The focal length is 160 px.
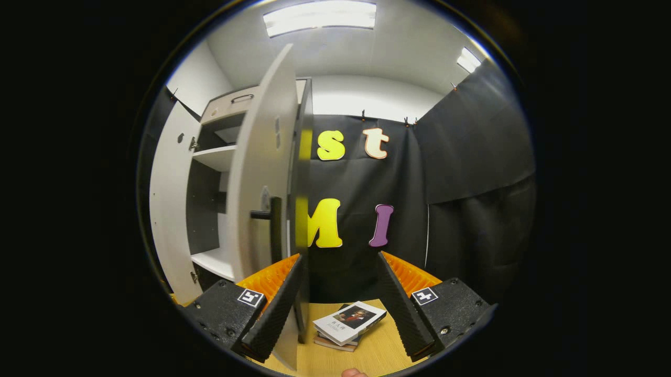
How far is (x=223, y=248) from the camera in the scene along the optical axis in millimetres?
661

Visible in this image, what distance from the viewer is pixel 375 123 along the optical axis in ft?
3.235

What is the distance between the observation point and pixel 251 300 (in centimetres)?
6.0

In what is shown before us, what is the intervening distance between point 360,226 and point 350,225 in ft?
0.203

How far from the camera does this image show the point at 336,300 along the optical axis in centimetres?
83.4

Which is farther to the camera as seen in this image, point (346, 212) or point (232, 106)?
point (346, 212)

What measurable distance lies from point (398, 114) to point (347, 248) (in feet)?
4.006

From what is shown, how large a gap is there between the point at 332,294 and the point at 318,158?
0.962 m

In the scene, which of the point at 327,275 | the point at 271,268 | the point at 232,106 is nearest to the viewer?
the point at 271,268

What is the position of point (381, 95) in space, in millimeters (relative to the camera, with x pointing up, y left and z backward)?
(1091, -416, -1054)

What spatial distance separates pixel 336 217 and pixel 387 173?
17.64 inches

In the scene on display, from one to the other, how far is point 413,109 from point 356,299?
5.922 ft

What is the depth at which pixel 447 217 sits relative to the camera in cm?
79.0

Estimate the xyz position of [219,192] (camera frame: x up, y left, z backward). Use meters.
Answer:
(0.049, 0.620, -0.665)

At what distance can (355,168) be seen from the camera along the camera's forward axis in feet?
3.030

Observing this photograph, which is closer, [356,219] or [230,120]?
[230,120]

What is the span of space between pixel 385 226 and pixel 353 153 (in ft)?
1.768

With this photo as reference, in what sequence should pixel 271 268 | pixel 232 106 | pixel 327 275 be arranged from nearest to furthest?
pixel 271 268 < pixel 232 106 < pixel 327 275

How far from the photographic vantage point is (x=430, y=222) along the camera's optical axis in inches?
36.21

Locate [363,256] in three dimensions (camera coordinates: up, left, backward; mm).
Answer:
(-373, -164, -884)

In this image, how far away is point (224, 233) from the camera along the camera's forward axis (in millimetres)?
672

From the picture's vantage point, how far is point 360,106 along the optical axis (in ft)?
3.331

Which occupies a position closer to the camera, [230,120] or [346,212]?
[230,120]
